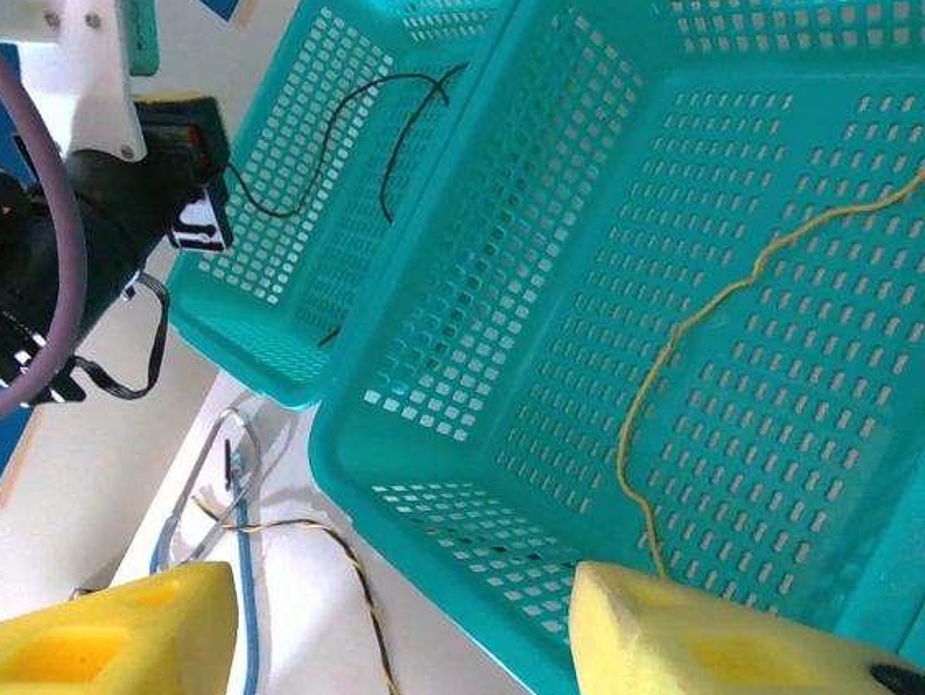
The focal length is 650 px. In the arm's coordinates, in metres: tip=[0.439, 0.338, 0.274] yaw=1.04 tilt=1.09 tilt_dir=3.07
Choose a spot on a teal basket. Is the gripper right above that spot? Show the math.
Teal basket: at (664, 116)
Spot straight below the gripper: (795, 649)
Offset right in the picture ≈ 0.002 m
Offset up in the picture ≈ 0.295 m
Picture right, in the arm's axes = (cos(yaw), sin(yaw)) = (cos(1.04), sin(1.04)) = (0.506, 0.862)
Picture up, in the arm's axes = (-sin(yaw), cos(yaw)) = (-0.862, 0.506)
Move = offset right × picture right + offset up × picture up = 0.002 × (0.506, 0.862) + 0.295 × (-0.862, 0.506) = (-0.253, 0.151) m
New position = tip + move = (0.439, 0.338) + (-0.253, 0.151) = (0.186, 0.489) m
Length of the move = √((-0.253)² + 0.151²) = 0.295 m
Lined up (within 0.02 m)? 0.295 ≥ 0.02, so no
